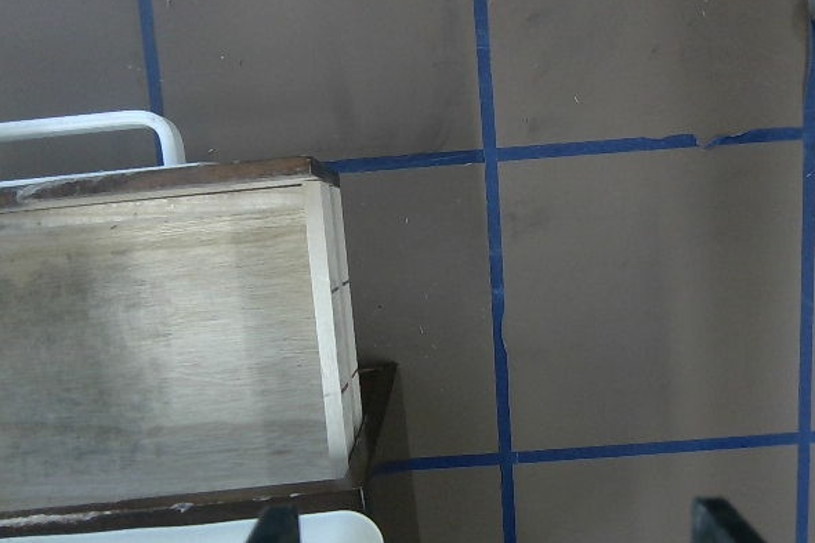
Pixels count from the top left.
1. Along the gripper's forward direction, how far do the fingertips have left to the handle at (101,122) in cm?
17.7
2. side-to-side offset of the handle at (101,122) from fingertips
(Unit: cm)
left 18.7
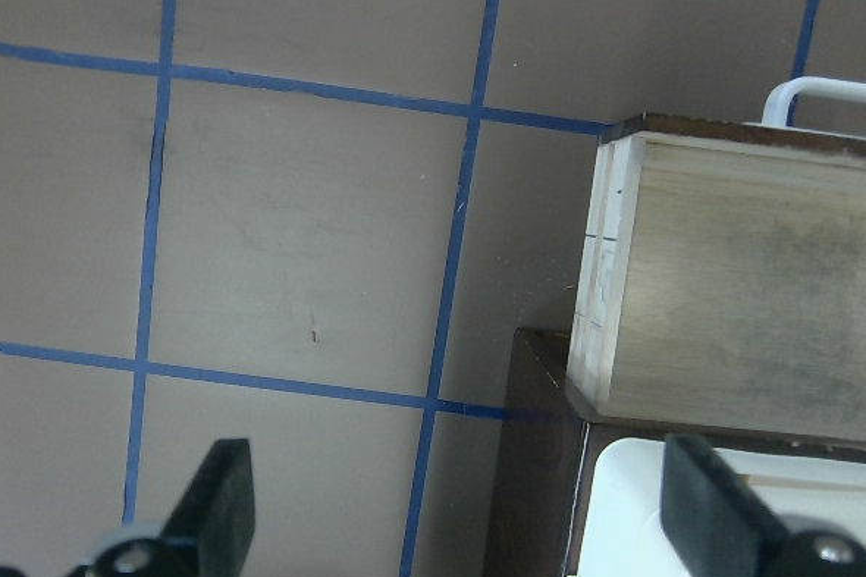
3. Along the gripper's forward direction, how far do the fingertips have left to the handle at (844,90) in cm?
24.6
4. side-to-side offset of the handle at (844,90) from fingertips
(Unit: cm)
right 22.3
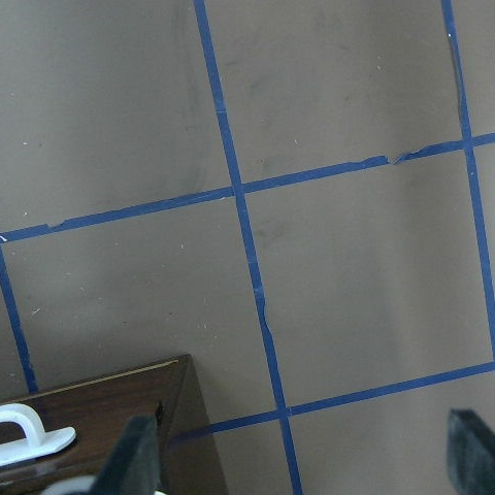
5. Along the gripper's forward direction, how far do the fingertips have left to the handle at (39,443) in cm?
18.3
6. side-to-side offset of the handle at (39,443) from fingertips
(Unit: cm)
left 17.9
